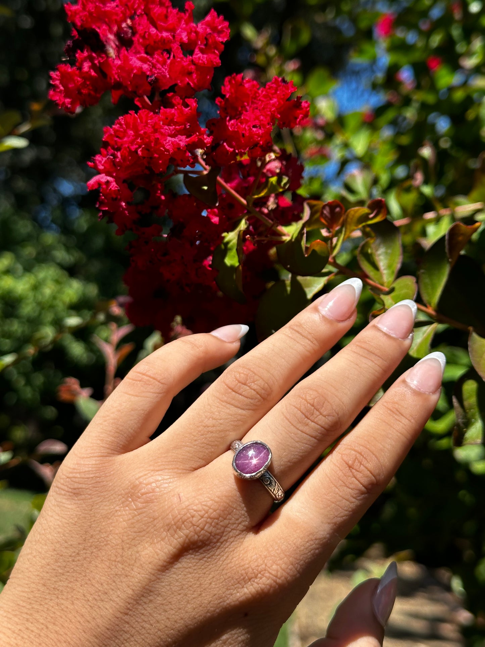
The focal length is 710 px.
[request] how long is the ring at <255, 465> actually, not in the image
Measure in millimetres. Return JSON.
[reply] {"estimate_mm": 22}
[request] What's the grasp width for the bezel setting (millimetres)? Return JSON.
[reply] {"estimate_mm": 13}
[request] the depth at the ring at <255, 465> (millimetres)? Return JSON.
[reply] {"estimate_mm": 209}
